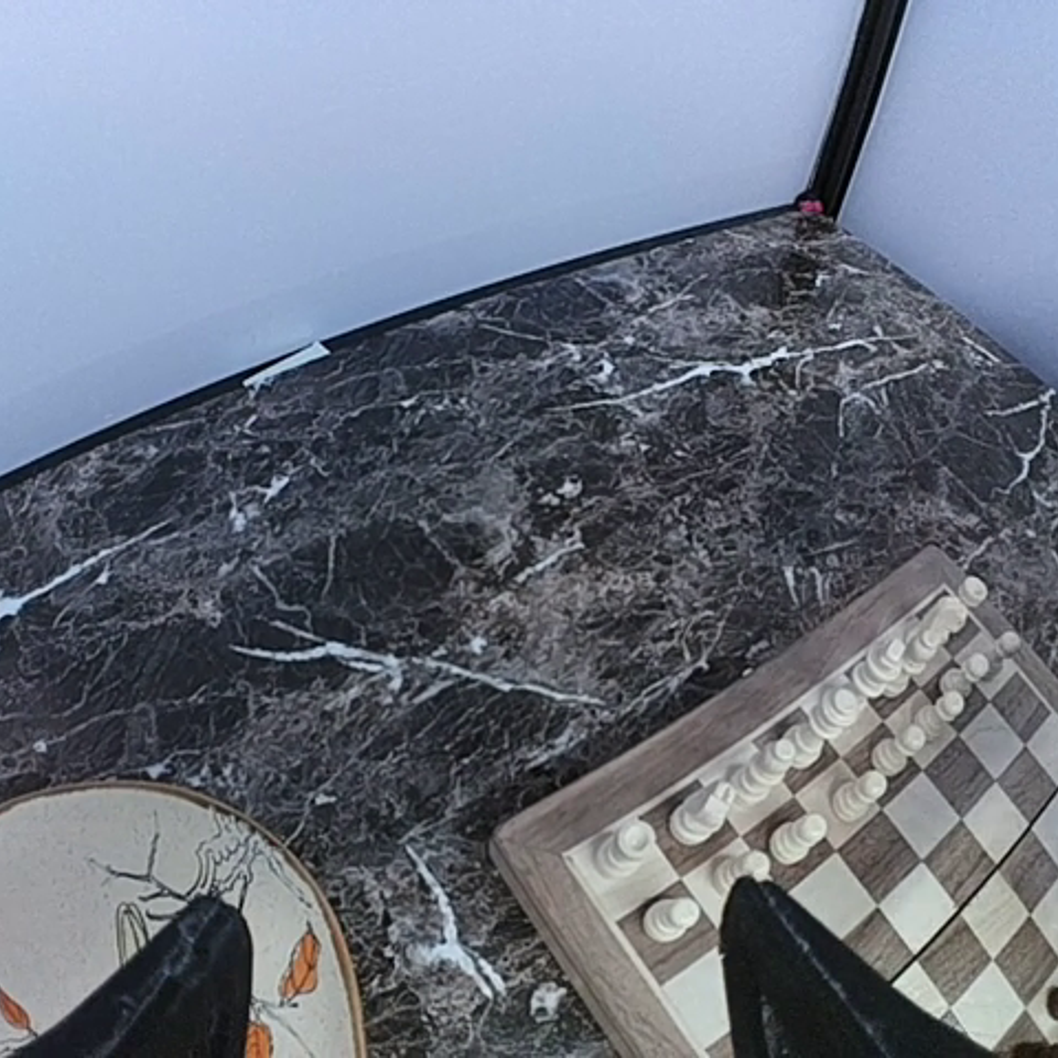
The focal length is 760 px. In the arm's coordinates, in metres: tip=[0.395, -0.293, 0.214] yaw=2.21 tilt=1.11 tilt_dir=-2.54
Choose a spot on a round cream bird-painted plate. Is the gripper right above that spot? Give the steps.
Round cream bird-painted plate: pixel (45, 893)
Going straight down, the gripper lands at: (454, 1014)
Error right in the picture ≈ -0.166 m
Error up in the picture ≈ 0.030 m
Picture right, in the arm's axes = (cos(yaw), sin(yaw)) = (cos(2.21), sin(2.21)) = (-0.597, 0.803)
Picture up, in the arm's axes = (-sin(yaw), cos(yaw)) = (-0.803, -0.597)
Move = error right · picture right + error up · picture up = -0.166 · (-0.597, 0.803) + 0.030 · (-0.803, -0.597) = (0.075, -0.151) m
Goal = tip + move = (0.395, -0.293) + (0.075, -0.151) = (0.470, -0.444) m
Distance to move = √(0.075² + (-0.151)²) = 0.169 m
Lined up (within 0.02 m)? 0.169 ≥ 0.02, so no
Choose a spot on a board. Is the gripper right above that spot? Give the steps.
Board: pixel (966, 887)
Going straight down, the gripper lands at: (454, 1014)
Error right in the picture ≈ 0.215 m
Error up in the picture ≈ 0.025 m
Picture right, in the arm's axes = (cos(yaw), sin(yaw)) = (cos(2.21), sin(2.21)) = (-0.597, 0.803)
Picture up, in the arm's axes = (-sin(yaw), cos(yaw)) = (-0.803, -0.597)
Move = error right · picture right + error up · picture up = 0.215 · (-0.597, 0.803) + 0.025 · (-0.803, -0.597) = (-0.148, 0.158) m
Goal = tip + move = (0.395, -0.293) + (-0.148, 0.158) = (0.247, -0.135) m
Distance to move = √((-0.148)² + 0.158²) = 0.216 m
Lined up (within 0.02 m)? 0.216 ≥ 0.02, so no
